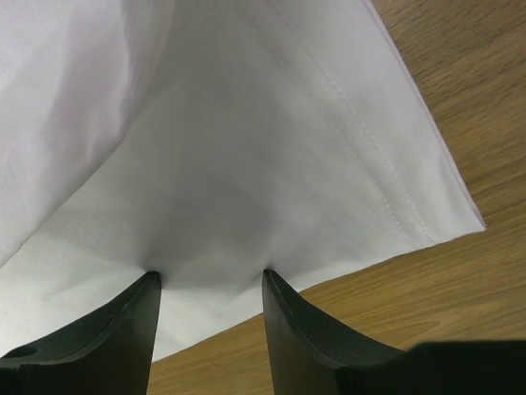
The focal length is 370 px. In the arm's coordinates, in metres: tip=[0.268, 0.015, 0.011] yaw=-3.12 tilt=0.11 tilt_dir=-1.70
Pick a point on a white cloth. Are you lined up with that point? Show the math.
White cloth: at (282, 147)
Where the gripper would land: (209, 273)
Error right in the picture ≈ 0.024 m
Error up in the picture ≈ 0.058 m
Picture right, in the arm's axes = (cos(yaw), sin(yaw)) = (cos(-3.12), sin(-3.12)) = (-1.000, -0.022)
Picture up, in the arm's axes = (-sin(yaw), cos(yaw)) = (0.022, -1.000)
Move = error right · picture right + error up · picture up = 0.024 · (-1.000, -0.022) + 0.058 · (0.022, -1.000) = (-0.023, -0.059) m
Goal = tip + move = (0.268, 0.015) + (-0.023, -0.059) = (0.245, -0.044) m
Distance to move = √((-0.023)² + (-0.059)²) = 0.063 m
Lined up (within 0.02 m)? 0.063 ≥ 0.02, so no
